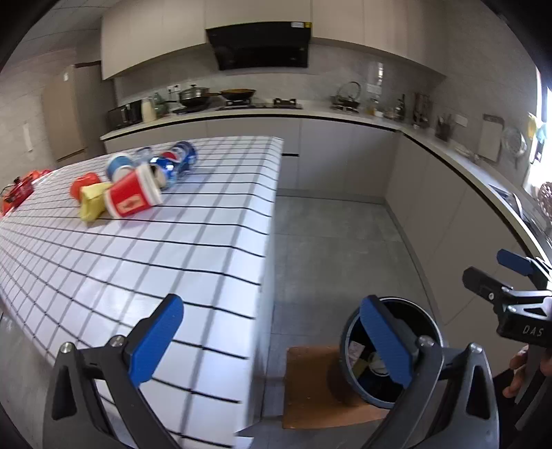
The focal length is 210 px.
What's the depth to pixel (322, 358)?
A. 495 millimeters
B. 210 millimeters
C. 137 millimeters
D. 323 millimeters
A
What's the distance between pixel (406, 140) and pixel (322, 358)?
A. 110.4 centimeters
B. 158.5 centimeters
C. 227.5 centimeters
B
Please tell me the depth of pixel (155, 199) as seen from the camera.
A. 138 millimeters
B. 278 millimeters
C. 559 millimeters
B
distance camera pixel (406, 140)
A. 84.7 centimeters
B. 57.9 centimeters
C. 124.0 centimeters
C
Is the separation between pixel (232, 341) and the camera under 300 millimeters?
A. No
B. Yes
B
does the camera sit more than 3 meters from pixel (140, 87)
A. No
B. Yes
A
